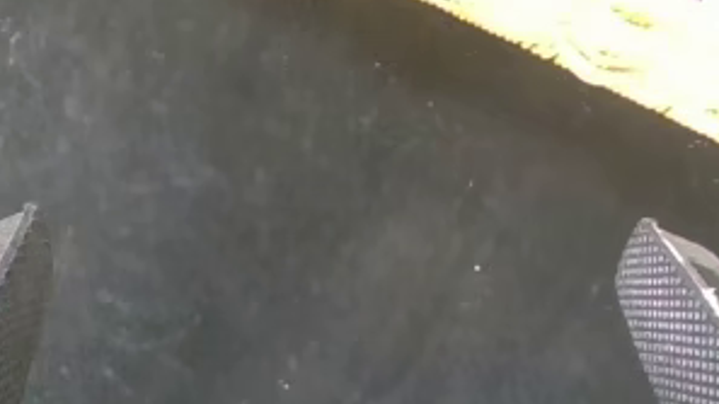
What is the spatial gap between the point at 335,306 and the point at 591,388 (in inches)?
3.53

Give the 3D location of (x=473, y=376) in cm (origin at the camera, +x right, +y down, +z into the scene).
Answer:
(3.8, 5.9, 26.8)

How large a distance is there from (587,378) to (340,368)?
0.270ft

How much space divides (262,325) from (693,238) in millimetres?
147

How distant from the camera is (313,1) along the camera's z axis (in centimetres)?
29.4

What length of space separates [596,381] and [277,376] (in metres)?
0.107

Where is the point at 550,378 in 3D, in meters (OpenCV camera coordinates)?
(0.063, 0.059, 0.266)

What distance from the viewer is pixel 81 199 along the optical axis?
11.33 inches

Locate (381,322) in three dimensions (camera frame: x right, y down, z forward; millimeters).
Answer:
(7, 42, 273)

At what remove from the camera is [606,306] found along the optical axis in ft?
0.883

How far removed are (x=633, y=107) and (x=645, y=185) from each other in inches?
1.05

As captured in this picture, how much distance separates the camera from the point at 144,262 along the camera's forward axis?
282 millimetres

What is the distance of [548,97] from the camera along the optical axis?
0.282 metres

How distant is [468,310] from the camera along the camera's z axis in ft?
0.892

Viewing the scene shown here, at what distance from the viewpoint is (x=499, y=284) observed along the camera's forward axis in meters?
0.273

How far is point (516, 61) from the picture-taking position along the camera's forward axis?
0.285 meters

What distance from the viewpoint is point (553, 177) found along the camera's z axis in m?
0.278

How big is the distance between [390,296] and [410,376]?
0.093ft
